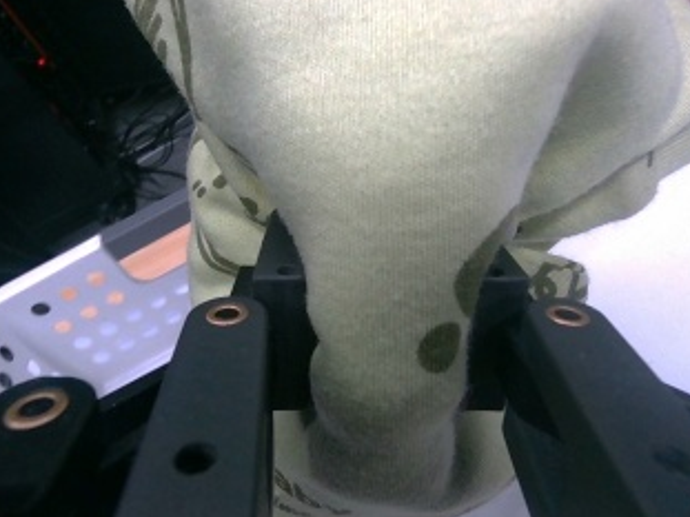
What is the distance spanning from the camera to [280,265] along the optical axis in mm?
82

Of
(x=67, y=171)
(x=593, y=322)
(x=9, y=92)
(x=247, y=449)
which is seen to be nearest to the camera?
(x=247, y=449)

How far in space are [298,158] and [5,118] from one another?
4.711 ft

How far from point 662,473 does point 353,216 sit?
4.3 centimetres

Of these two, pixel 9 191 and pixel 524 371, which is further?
pixel 9 191

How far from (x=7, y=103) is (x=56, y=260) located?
124.1 centimetres

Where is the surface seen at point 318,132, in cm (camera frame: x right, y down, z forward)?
(-0.3, -1.6, 6.1)

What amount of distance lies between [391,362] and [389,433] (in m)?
0.013

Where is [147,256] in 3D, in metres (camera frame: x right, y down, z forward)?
(-0.099, -0.001, 0.239)

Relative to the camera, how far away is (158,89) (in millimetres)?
1750

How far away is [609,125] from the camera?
7.8 cm

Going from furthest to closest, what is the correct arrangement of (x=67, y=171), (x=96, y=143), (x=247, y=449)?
(x=96, y=143)
(x=67, y=171)
(x=247, y=449)

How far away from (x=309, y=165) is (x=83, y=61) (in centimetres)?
190.9

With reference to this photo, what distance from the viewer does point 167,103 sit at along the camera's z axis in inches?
67.87

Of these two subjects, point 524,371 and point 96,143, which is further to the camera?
point 96,143

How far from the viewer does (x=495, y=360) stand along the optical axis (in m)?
0.085

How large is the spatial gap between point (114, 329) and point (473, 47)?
24.8 cm

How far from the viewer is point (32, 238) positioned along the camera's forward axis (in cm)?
131.3

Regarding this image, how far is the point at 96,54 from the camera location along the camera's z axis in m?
1.603

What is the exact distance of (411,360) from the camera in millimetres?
71

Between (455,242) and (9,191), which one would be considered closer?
(455,242)

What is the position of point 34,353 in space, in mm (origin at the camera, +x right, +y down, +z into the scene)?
(-152, 47, 230)

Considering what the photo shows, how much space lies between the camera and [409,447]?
7.7 centimetres
